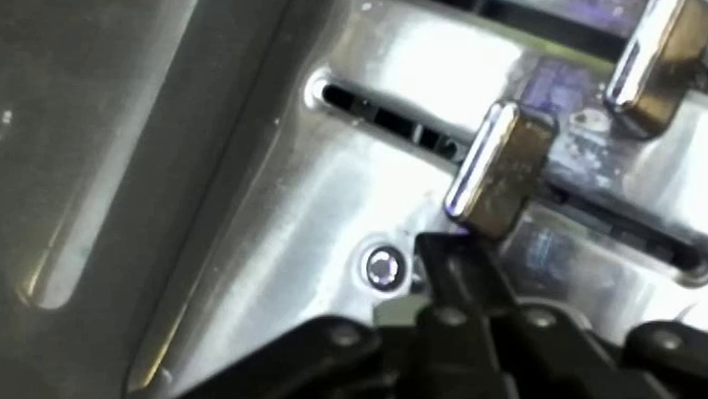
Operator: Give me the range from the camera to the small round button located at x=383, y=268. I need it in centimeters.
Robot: Approximately 18.6 centimeters
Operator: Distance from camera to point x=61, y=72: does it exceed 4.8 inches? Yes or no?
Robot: Yes
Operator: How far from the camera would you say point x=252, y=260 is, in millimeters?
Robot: Approximately 207 millimeters
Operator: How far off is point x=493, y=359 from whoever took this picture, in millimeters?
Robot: Approximately 114 millimeters
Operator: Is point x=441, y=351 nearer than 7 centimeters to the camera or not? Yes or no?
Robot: No
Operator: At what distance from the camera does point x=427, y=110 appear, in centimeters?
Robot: Approximately 18.3 centimeters
